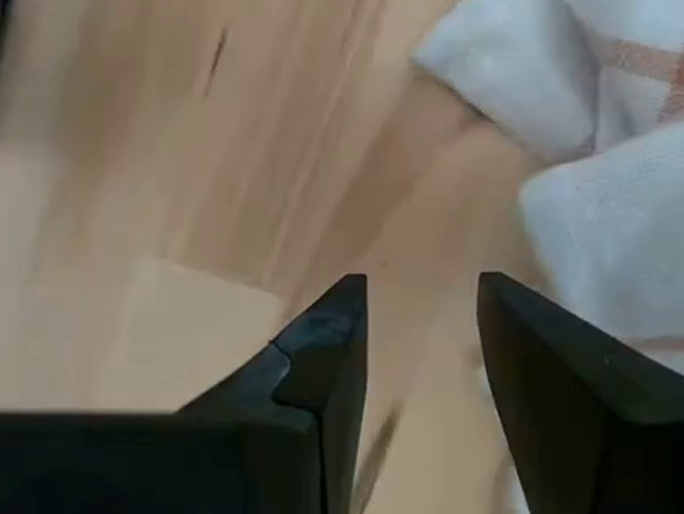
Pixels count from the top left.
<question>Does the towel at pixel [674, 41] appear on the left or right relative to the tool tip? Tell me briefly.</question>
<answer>Hmm, right.</answer>
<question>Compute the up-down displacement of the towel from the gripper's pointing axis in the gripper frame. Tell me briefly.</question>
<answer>You need 4.8 centimetres up.</answer>
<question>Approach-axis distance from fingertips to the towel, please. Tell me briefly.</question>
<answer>4.3 centimetres more.</answer>
